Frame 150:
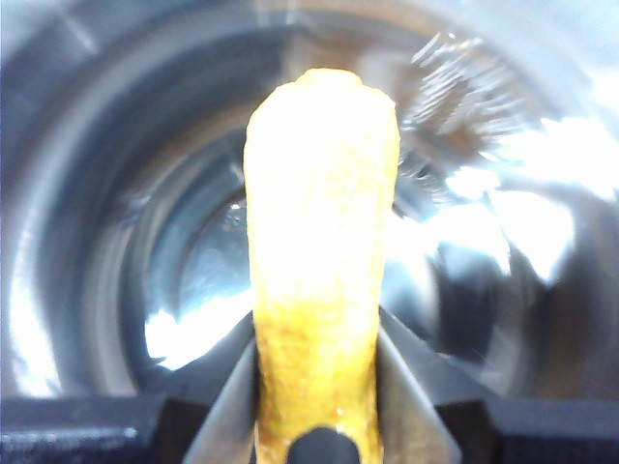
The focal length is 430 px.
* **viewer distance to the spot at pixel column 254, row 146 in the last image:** 0.088 meters
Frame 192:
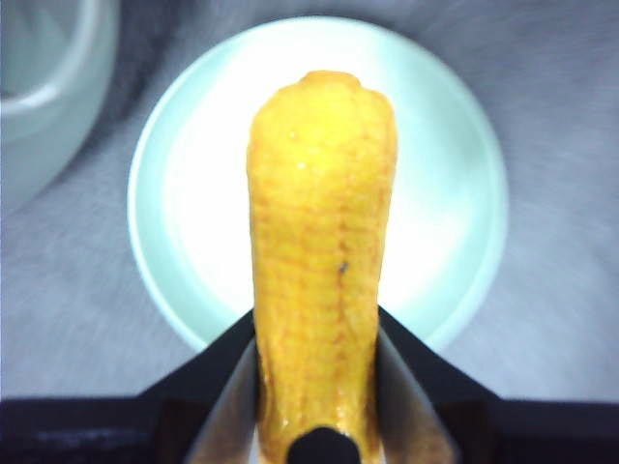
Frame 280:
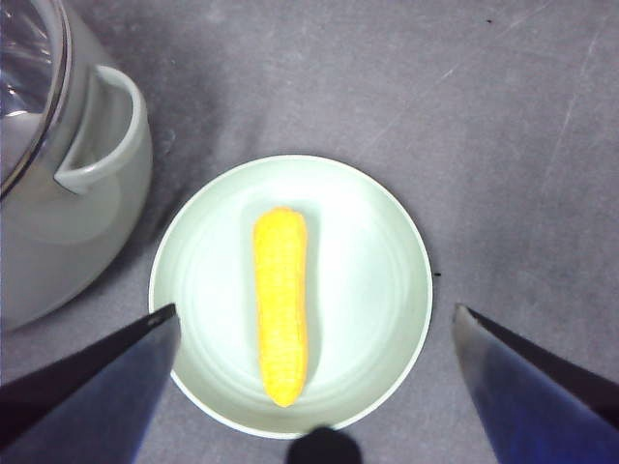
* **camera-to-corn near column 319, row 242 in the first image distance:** 0.087 meters
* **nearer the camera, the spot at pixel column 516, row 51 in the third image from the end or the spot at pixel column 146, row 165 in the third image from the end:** The spot at pixel column 516, row 51 in the third image from the end
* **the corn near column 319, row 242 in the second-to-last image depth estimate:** 0.090 meters
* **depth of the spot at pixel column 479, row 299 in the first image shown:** 0.209 meters
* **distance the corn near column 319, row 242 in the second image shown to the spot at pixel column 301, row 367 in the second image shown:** 0.028 meters
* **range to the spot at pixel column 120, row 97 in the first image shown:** 0.161 meters
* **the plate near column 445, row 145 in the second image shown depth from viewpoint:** 0.243 meters
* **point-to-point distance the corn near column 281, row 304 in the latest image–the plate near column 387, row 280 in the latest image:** 0.085 meters
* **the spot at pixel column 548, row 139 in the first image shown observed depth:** 0.161 meters
